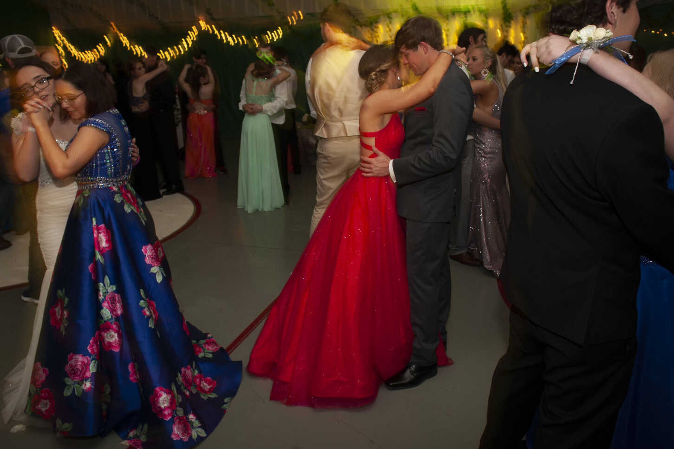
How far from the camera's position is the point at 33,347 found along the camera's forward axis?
7.81ft

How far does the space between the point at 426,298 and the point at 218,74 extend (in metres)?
9.60

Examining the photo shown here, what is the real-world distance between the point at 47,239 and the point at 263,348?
3.83 feet

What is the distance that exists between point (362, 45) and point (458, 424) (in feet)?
7.91

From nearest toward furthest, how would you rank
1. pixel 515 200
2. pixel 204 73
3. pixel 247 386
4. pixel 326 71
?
1. pixel 515 200
2. pixel 247 386
3. pixel 326 71
4. pixel 204 73

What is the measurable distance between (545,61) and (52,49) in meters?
3.50

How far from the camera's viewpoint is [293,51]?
978cm

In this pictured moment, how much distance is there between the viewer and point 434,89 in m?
2.16

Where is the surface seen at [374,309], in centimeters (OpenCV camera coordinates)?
(18, 39, 238)

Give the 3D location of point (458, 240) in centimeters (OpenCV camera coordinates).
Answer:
(93, 12, 388)

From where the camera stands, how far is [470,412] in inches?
89.5

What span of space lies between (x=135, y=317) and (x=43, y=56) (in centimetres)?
243

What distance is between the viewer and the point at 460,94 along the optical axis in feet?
6.96

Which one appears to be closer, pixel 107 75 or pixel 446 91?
pixel 446 91

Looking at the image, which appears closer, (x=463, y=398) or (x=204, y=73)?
(x=463, y=398)

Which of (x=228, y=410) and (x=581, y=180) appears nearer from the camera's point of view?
(x=581, y=180)

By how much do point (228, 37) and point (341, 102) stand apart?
8.00 metres

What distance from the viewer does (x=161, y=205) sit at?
5.73 metres

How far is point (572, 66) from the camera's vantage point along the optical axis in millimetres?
1202

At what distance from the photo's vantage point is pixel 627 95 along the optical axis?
1094 millimetres

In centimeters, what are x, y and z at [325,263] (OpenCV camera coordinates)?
(-6, 19, 249)

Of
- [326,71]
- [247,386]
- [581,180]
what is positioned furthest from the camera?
[326,71]

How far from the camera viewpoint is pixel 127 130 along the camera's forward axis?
2368 mm
